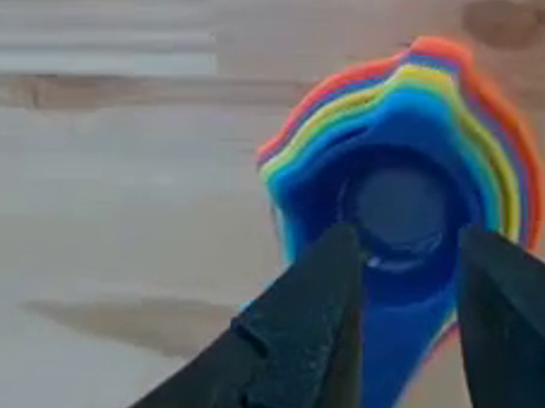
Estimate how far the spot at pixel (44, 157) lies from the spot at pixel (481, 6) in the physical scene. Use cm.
19.1 centimetres

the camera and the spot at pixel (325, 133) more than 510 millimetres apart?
no

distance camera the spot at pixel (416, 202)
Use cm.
22.1 centimetres

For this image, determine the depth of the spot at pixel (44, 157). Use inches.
13.3 inches

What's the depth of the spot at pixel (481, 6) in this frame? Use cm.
26.3 centimetres

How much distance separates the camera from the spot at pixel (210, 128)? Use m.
0.310 metres

